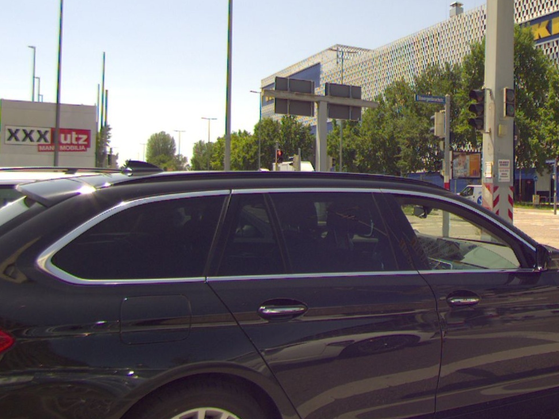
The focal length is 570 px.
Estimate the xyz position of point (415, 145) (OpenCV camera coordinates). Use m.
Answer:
(17.28, -7.67, 69.71)

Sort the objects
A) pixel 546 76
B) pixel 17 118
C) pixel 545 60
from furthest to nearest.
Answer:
pixel 545 60
pixel 546 76
pixel 17 118

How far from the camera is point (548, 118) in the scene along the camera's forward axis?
50291 mm

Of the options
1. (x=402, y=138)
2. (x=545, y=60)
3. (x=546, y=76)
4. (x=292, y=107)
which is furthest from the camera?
(x=402, y=138)

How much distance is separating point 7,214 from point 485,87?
399 inches

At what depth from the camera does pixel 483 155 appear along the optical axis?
10.9 metres

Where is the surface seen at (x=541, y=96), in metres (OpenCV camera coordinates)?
(28.55, -11.81, 58.06)

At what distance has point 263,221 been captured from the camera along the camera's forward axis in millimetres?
2575

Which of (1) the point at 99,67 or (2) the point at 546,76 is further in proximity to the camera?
(2) the point at 546,76

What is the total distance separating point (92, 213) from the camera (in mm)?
2361

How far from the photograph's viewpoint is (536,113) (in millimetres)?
59041

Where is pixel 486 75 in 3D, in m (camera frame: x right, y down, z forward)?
(4.17, -2.60, 10.85)

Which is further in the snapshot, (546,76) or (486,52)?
(546,76)

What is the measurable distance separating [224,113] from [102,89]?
3460cm

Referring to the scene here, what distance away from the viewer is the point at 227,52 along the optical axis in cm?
2348

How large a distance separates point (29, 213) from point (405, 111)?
7661cm

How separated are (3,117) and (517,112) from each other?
4405 centimetres

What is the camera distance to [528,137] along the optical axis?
51857mm

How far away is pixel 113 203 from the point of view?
2.40 m

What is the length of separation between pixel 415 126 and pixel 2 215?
224 feet

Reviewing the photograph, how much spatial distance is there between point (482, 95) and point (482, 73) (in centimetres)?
46

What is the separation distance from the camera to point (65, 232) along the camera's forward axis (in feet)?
7.57
